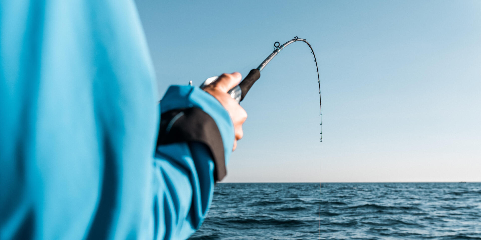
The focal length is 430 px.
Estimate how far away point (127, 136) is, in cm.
36.3
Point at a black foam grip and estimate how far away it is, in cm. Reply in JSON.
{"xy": [249, 82], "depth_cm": 90.7}
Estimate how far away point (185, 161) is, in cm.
43.5
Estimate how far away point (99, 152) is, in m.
0.35
